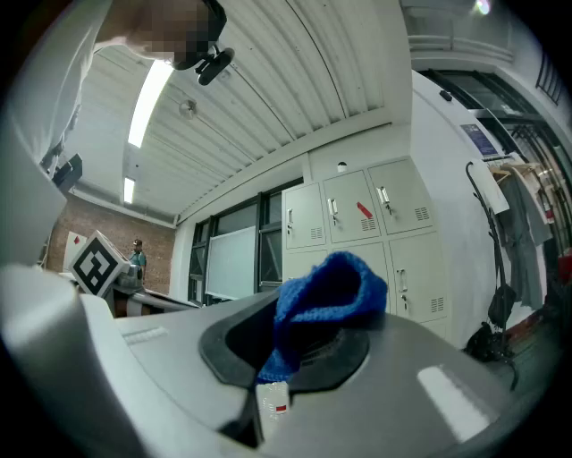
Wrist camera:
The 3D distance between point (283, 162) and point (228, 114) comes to 0.94 meters.
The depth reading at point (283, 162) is 1.80 meters.
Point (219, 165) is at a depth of 2.02 meters.
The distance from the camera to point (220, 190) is 2.47 meters.
